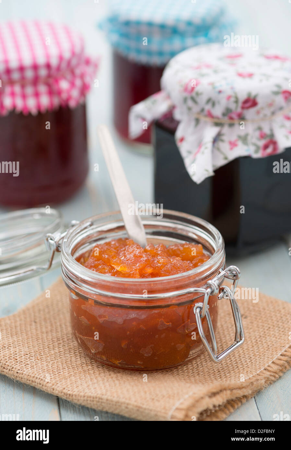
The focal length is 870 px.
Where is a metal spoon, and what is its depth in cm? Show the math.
Position in the image: (121, 187)
Endpoints: (100, 125), (142, 246)
Span in pixels = sqrt((142 - 100)^2 + (246 - 125)^2) = 128 px
Physical span: about 7.6 cm
Depth = focal length * physical span / span in pixels = 870 * 7.6 / 128 = 51.7 cm
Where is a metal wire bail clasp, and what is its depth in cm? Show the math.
Position in the image: (234, 309)
Endpoints: (215, 362), (224, 270)
Span in pixels = sqrt((224 - 215)^2 + (362 - 270)^2) = 92 px
Physical span: about 4.9 cm
Depth = focal length * physical span / span in pixels = 870 * 4.9 / 92 = 46.3 cm
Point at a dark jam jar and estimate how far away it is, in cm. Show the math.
Position in the image: (132, 91)
Endpoints: (127, 138), (134, 62)
Span in pixels = sqrt((134 - 127)^2 + (138 - 62)^2) = 76 px
Physical span: about 6.5 cm
Depth = focal length * physical span / span in pixels = 870 * 6.5 / 76 = 74.4 cm
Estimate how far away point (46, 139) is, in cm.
64.1
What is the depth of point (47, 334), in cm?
50.5
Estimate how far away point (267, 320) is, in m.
0.518
